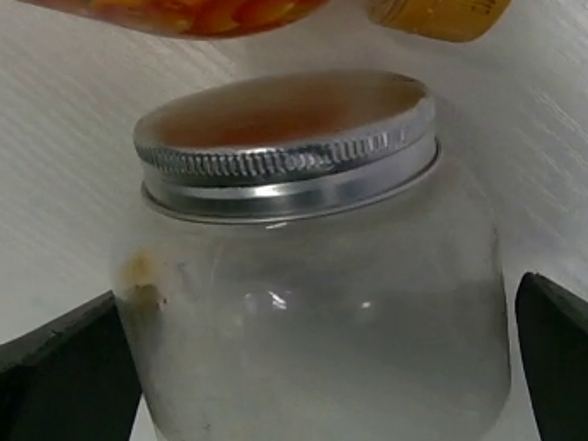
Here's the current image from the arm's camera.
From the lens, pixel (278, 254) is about 12.3 cm away.
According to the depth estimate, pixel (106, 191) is 17.5 cm from the camera.
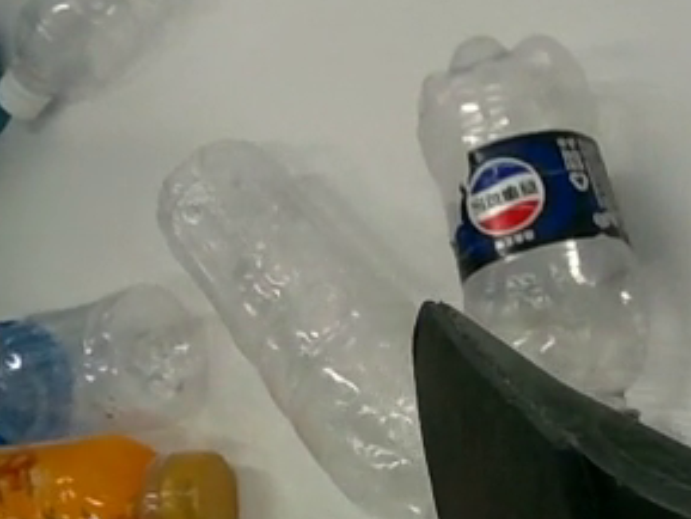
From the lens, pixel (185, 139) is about 48.8 cm away.
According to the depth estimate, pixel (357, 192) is 41.9 cm from the camera.
